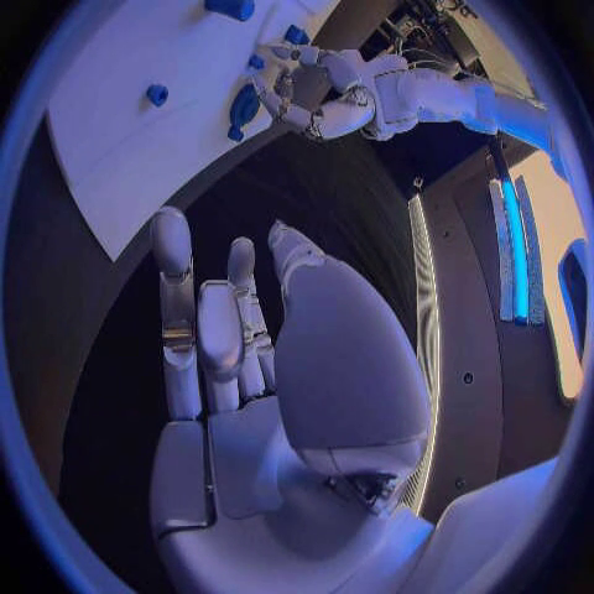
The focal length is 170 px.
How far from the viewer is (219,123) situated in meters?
0.174

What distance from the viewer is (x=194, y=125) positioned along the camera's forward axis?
0.454ft

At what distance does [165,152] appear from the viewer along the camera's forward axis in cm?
12.5

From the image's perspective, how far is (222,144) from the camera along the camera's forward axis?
0.218 m

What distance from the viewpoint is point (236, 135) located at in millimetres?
215

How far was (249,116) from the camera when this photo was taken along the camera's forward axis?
198 mm

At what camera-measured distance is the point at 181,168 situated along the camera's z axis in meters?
0.170

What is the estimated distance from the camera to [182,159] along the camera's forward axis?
0.159 m

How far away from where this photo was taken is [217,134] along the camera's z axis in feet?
0.619
